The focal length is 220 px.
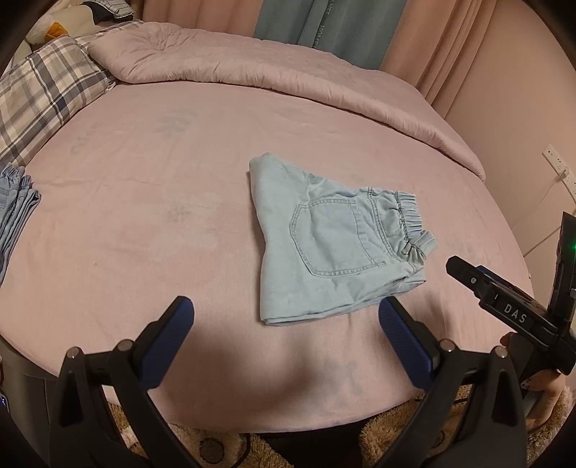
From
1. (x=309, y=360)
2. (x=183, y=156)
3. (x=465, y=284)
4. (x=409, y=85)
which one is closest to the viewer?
(x=465, y=284)

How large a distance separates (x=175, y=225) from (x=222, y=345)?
0.154 metres

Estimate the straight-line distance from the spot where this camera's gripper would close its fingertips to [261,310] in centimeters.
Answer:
7.9

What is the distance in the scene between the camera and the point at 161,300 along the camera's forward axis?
7.56 inches

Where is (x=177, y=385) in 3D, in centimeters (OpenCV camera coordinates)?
(-10.4, 13.7, 14.9)

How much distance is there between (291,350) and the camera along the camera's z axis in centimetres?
19.8

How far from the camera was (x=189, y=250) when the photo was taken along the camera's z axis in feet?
0.767

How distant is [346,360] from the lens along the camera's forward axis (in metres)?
0.202

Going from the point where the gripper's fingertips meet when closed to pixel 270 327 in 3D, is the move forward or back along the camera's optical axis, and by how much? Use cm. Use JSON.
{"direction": "forward", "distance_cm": 7.7}

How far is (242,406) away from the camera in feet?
0.507

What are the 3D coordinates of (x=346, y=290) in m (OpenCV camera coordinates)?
(0.060, 0.057, 0.224)

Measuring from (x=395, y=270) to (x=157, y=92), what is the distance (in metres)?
0.715

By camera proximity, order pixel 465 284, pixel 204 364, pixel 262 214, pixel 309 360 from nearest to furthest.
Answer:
pixel 465 284 → pixel 204 364 → pixel 309 360 → pixel 262 214

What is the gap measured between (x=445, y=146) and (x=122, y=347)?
0.993 meters

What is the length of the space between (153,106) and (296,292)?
21.83 inches

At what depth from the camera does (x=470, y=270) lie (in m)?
0.139

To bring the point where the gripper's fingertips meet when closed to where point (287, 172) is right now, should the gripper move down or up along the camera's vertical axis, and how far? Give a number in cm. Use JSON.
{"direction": "up", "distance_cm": 11.8}

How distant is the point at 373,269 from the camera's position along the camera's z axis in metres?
0.235

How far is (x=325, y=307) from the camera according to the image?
0.690 ft

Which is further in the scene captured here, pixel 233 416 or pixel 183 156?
pixel 183 156

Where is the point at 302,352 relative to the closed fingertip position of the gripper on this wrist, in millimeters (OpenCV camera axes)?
(13, 81, 68)

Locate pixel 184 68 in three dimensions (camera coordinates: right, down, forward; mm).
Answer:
(-329, -528, 482)

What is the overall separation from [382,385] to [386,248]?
17.5cm

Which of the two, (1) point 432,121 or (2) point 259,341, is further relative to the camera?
(1) point 432,121

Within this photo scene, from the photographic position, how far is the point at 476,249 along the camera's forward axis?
39.1cm

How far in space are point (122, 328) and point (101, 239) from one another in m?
0.122

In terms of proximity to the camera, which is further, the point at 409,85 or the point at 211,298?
the point at 409,85
